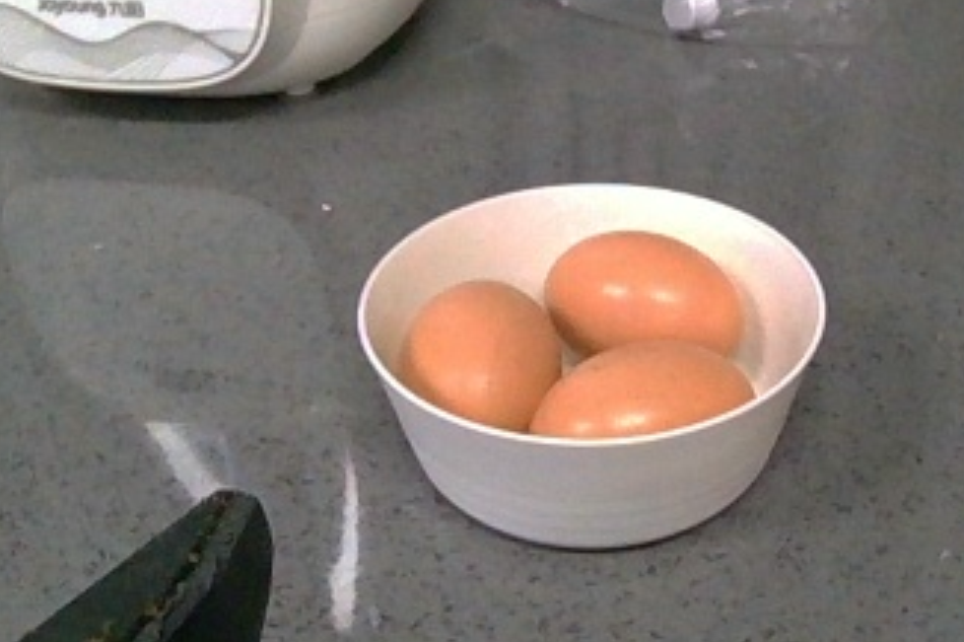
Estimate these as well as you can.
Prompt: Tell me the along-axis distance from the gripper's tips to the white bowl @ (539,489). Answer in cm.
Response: 12.9 centimetres

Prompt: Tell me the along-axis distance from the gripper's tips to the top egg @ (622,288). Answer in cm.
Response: 20.0 centimetres

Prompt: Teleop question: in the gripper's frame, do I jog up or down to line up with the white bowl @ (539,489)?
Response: Down

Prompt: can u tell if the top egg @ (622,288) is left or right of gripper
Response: Left

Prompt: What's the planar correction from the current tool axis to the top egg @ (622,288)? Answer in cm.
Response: Left: 1.1 centimetres and down: 9.9 centimetres

